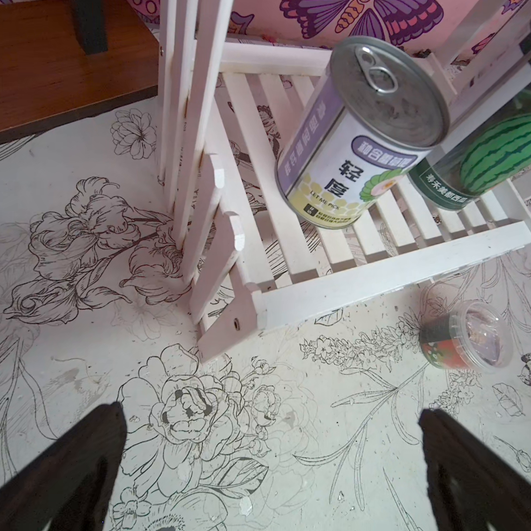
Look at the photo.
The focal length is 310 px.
Please report the left/right offset of the can at pixel (375, 117) from the gripper. (in centimeters) Tell me briefly.
Just about 5.1 cm to the right.
Along the approach direction, how far must the gripper still advance to reach the can at pixel (375, 117) (centimeters)? Tell me briefly.
I'd say 10.4 cm.
gripper cam: up or down to line up with the can at pixel (375, 117)? Tell me briefly.
Go up to aim at the can at pixel (375, 117).
